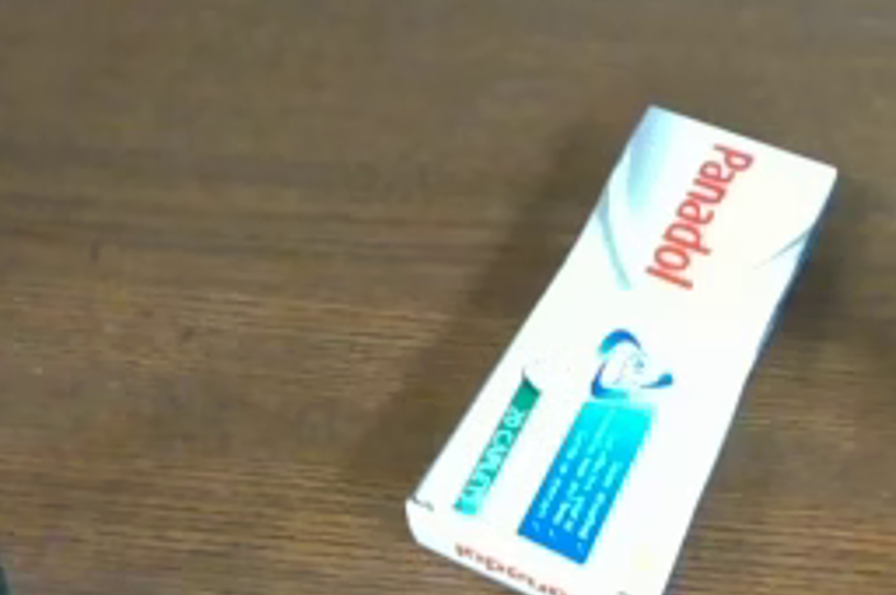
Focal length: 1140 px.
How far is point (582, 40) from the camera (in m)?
0.348
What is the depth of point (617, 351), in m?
0.238
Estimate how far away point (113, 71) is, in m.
0.334
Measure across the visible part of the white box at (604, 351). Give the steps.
Physical size ~ 4.7 cm
Opposite edges: (526, 319), (733, 405)
Apparent size = sqrt((733 - 526)**2 + (405 - 319)**2) = 224 px
